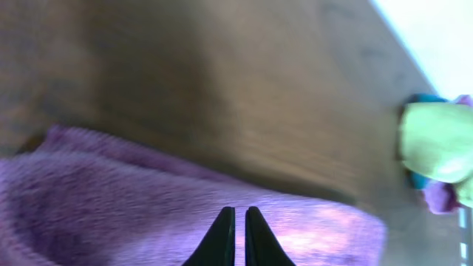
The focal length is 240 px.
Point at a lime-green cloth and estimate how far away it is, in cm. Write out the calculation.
Pixel: (437, 122)
Edge pixels: (436, 103), (436, 179)
Size in pixels = 179 - 103 = 76 px
True size ~ 13.5 cm
Depth = focal length * true size / size in pixels = 240 * 13.5 / 76 = 42.6 cm
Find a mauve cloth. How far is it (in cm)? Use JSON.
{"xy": [109, 204], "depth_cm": 10.1}
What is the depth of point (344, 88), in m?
0.285
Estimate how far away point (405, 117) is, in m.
0.411
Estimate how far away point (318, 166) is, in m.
0.240
